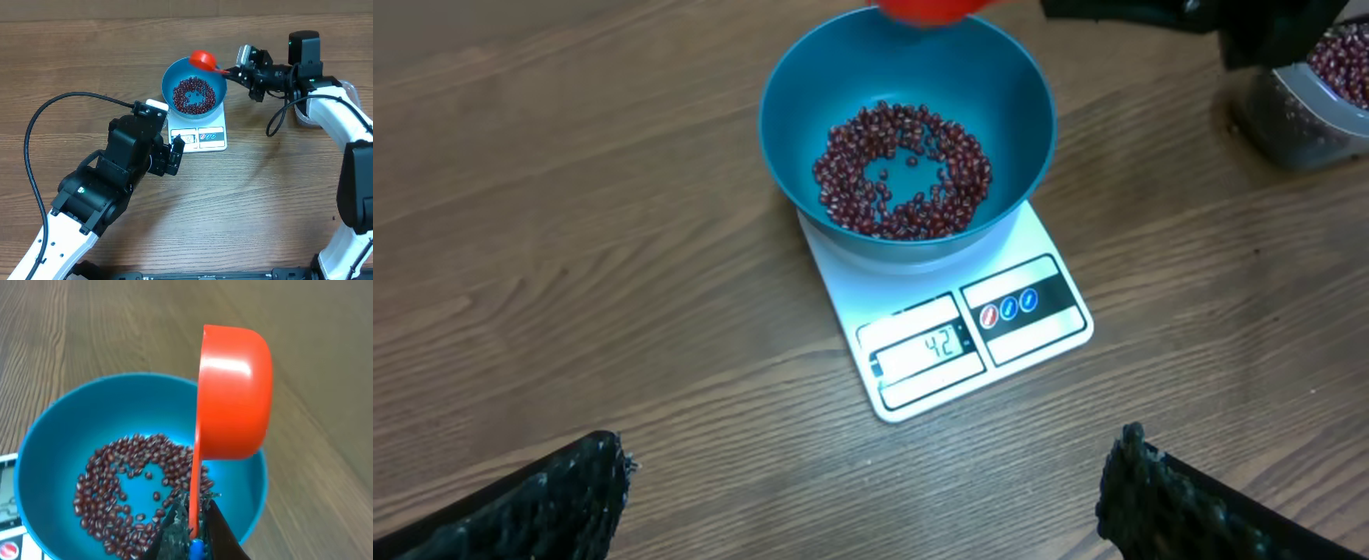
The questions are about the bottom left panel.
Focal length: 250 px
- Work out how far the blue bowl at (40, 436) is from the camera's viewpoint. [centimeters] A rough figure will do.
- 18 centimeters
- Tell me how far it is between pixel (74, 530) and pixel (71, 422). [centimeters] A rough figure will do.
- 8 centimeters
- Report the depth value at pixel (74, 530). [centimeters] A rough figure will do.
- 19 centimeters
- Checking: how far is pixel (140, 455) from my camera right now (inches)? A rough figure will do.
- 10 inches
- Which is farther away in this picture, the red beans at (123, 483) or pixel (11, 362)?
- Pixel (11, 362)
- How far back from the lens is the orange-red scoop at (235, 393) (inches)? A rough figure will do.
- 4 inches
